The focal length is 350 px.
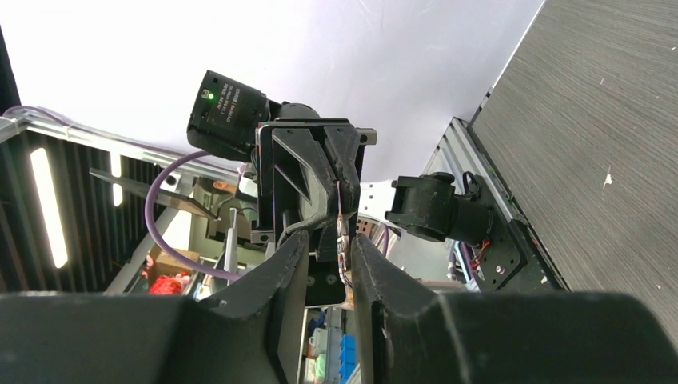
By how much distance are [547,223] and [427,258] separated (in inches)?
12.00

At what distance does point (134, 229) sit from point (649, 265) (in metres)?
5.160

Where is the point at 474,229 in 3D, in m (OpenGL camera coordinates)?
(0.196, -0.046, -0.484)

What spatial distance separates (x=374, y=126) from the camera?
0.763 meters

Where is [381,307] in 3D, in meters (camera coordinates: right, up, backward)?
(0.009, -0.022, -0.068)

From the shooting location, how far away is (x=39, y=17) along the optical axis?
2.198ft

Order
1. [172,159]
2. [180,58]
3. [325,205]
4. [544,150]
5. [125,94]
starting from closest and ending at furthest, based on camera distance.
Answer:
[325,205]
[544,150]
[180,58]
[125,94]
[172,159]

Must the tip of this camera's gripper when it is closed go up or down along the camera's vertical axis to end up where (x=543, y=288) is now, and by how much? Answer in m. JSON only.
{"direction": "down", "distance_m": 0.084}

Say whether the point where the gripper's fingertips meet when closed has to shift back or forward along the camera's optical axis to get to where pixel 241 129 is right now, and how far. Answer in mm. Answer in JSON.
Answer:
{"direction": "forward", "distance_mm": 133}

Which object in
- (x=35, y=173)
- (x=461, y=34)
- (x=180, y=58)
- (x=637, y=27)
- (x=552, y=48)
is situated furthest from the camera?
(x=35, y=173)

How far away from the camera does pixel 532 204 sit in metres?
0.439

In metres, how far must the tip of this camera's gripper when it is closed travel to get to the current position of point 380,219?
0.345

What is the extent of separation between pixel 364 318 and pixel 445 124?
28.81 inches

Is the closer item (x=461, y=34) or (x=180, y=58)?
(x=461, y=34)

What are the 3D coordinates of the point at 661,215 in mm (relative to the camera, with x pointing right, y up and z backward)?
(272, -16, -285)

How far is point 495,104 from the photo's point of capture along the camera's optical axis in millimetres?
595

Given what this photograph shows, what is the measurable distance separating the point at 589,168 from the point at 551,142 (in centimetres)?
7.9

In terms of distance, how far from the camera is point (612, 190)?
0.334 m

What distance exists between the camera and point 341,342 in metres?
3.753

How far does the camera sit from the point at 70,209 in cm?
338.9

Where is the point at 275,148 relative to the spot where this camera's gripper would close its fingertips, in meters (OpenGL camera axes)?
(-0.033, 0.047, -0.060)

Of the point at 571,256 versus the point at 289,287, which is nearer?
the point at 289,287

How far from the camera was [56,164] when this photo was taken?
3.098 metres

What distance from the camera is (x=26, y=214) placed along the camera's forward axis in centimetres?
296.4

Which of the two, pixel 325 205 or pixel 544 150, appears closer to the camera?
pixel 325 205

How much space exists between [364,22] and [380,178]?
35.0 centimetres

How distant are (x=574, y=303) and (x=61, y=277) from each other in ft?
14.879
